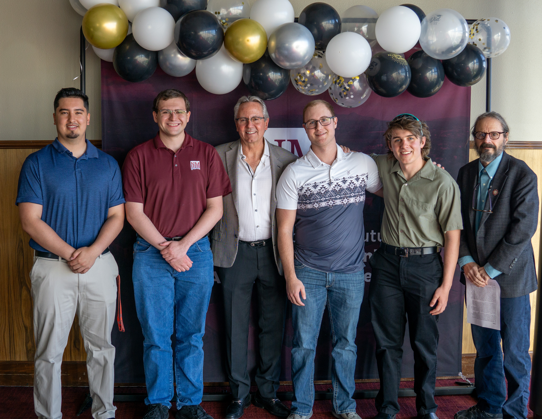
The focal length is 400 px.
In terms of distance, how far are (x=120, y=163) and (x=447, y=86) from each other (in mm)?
2420

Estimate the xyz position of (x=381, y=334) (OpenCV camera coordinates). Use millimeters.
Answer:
(669, 759, 2410)

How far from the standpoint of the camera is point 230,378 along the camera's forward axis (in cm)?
262

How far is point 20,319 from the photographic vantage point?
3.00 metres

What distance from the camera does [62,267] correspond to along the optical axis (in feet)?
7.27

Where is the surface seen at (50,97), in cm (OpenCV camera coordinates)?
(-163, -83, 293)

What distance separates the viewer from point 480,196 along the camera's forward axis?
7.83 feet

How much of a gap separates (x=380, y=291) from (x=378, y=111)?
1.32 metres

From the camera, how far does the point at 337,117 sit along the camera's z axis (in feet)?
9.44

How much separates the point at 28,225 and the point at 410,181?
7.10 ft

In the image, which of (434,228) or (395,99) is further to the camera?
(395,99)

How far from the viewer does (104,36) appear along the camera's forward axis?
2383 mm

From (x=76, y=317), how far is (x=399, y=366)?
2281mm

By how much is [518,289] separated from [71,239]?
255 centimetres

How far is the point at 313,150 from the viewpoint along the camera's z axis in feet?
7.98

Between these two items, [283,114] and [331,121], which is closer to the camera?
[331,121]

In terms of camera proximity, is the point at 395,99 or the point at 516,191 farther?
the point at 395,99

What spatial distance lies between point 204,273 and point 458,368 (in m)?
2.10

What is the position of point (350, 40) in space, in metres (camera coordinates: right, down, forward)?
(0.48, -1.02, 2.40)

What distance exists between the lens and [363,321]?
297 cm

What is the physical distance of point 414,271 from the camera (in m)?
2.27
